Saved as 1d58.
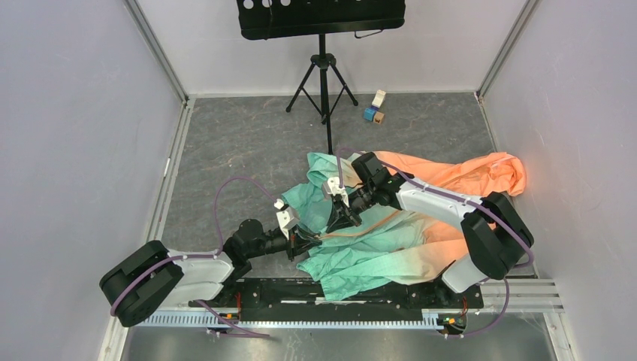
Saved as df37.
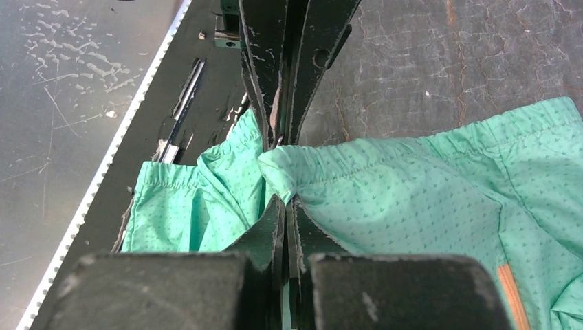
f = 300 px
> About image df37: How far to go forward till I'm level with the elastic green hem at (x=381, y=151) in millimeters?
38 mm.
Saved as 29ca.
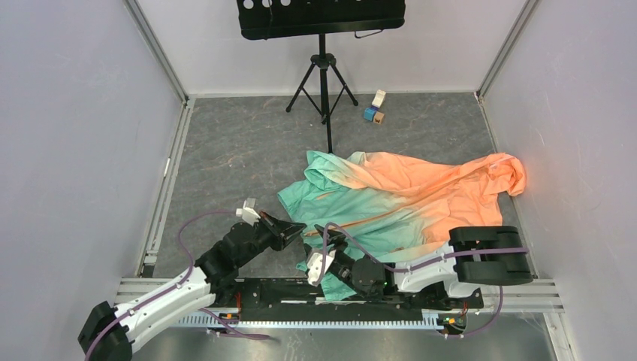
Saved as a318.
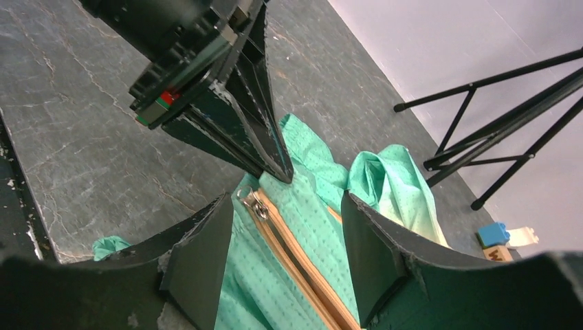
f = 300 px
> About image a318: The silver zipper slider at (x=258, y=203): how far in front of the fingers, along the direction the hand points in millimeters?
18 mm.
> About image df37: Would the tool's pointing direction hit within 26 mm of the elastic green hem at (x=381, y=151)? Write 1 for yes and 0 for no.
0
